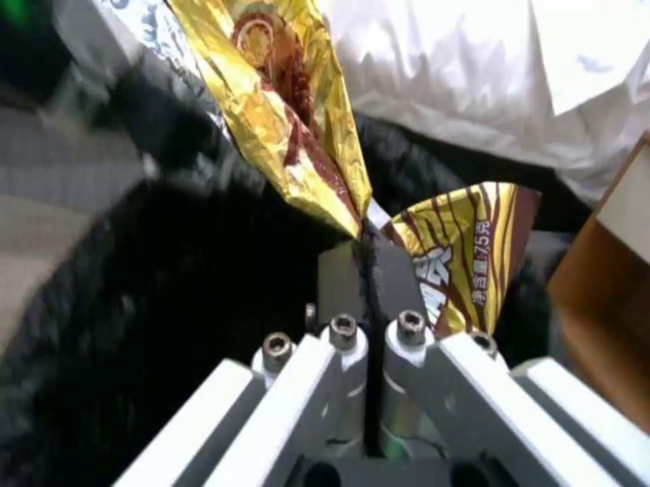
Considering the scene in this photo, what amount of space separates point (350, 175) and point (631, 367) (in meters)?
1.02

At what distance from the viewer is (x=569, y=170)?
0.77 meters

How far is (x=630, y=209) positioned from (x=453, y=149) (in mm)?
413

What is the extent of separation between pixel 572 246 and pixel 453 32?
21.41 inches

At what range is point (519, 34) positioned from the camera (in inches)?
23.41

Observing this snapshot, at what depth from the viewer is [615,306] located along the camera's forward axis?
3.032 feet

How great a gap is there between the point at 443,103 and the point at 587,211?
53.7 centimetres

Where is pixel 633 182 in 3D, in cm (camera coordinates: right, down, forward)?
(66.9, -10.2, 71.6)

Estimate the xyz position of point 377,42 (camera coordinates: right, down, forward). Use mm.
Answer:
(86, -251, 545)

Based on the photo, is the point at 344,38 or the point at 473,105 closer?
the point at 344,38

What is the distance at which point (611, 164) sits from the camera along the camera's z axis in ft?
2.59

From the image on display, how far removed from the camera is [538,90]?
61.8cm

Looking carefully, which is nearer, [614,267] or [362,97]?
[362,97]

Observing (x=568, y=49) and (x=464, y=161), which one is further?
(x=464, y=161)

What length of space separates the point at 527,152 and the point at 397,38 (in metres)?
0.35

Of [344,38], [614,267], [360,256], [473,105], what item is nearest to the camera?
[360,256]

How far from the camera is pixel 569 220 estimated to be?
864 millimetres

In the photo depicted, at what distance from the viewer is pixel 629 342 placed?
869 millimetres

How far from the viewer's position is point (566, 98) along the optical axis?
1.884 ft

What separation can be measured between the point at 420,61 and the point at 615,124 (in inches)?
15.68

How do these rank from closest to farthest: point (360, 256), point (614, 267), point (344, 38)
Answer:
point (360, 256)
point (344, 38)
point (614, 267)

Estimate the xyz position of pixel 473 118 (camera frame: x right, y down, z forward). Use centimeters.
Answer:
(28.8, -18.5, 64.1)

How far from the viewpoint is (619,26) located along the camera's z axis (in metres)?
0.55
